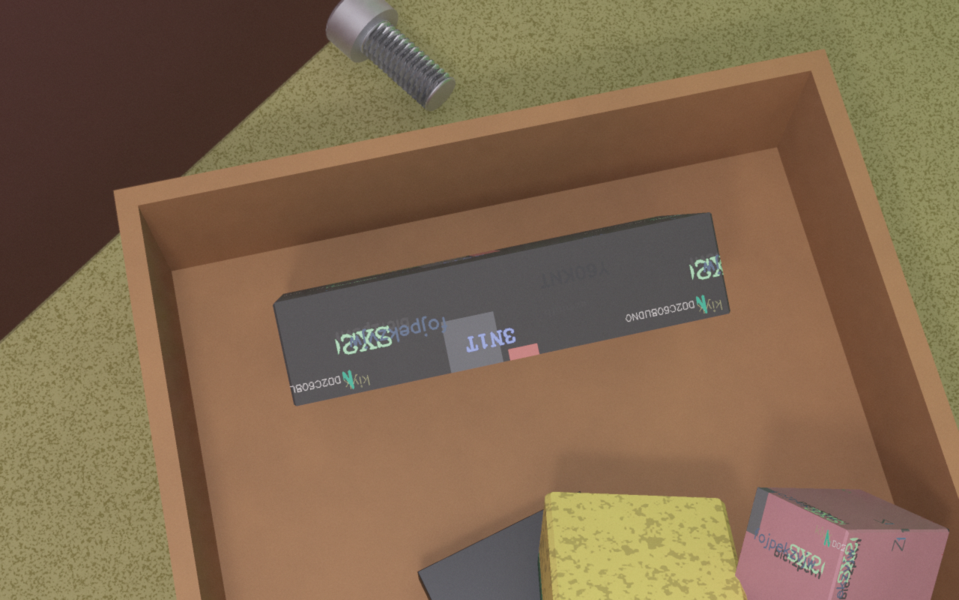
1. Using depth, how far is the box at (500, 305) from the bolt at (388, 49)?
0.175 metres
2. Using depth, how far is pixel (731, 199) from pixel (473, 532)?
0.194 metres
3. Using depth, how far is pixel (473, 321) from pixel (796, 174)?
0.192 metres
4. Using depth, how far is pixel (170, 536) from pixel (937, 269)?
0.358 metres
